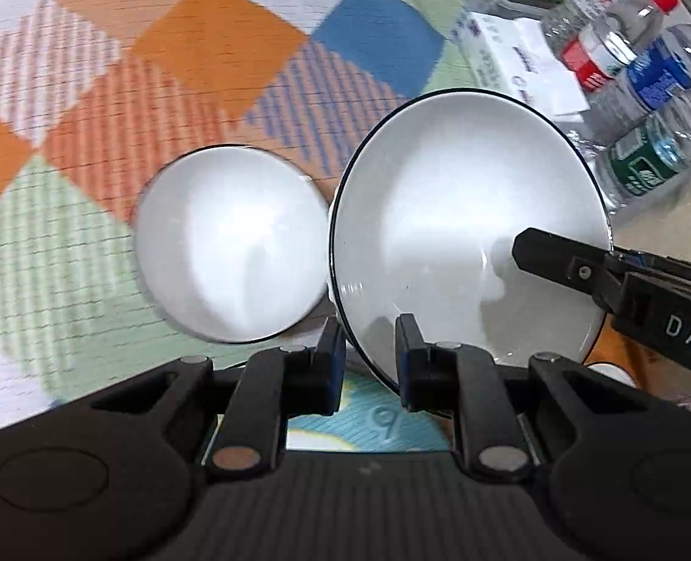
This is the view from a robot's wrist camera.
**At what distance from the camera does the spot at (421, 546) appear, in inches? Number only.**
1.9

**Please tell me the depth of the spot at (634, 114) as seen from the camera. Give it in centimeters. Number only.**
35.4

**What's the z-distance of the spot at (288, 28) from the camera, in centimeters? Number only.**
37.6

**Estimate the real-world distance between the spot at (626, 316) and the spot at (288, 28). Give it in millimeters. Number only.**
379

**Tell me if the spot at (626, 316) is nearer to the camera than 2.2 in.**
no

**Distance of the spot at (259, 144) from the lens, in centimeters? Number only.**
33.5

